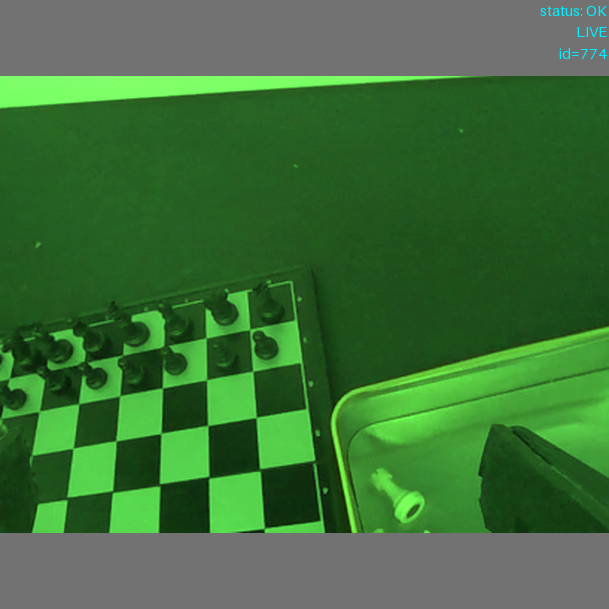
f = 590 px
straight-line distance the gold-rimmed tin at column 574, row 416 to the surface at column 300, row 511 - 16 cm
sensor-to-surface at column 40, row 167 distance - 58 cm
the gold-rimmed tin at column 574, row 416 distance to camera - 34 cm
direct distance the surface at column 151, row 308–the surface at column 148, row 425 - 9 cm
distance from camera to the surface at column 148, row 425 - 37 cm
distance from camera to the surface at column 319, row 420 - 35 cm
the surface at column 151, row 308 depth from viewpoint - 42 cm
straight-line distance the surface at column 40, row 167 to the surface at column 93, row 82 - 12 cm
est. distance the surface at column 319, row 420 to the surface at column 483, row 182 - 22 cm
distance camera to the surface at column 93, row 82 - 62 cm
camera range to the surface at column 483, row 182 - 44 cm
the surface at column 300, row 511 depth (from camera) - 33 cm
